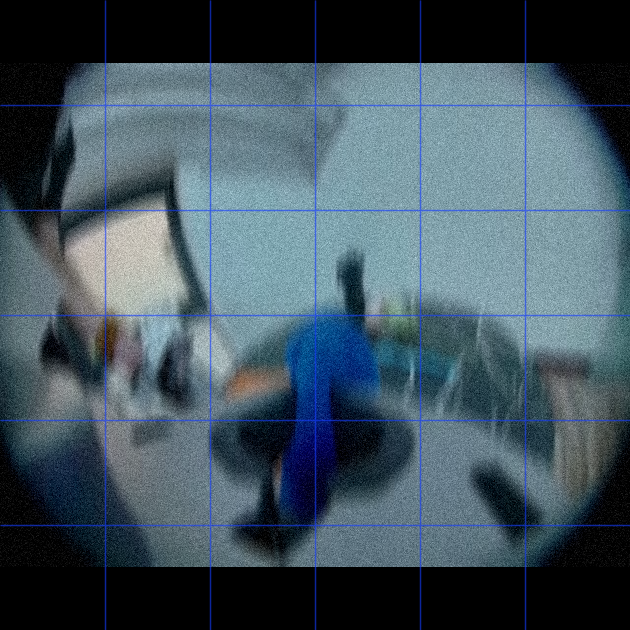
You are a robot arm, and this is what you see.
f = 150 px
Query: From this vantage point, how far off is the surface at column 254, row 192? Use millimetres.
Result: roughly 742 mm
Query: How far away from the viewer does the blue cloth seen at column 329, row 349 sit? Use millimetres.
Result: roughly 109 mm
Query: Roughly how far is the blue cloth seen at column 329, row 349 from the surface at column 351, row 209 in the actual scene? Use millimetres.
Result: roughly 1181 mm
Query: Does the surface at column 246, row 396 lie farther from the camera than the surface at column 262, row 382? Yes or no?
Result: no
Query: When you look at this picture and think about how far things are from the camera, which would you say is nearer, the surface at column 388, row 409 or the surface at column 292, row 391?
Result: the surface at column 388, row 409
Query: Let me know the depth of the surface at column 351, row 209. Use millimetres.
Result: roughly 949 mm
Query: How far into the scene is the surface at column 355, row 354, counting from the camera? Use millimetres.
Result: roughly 111 mm
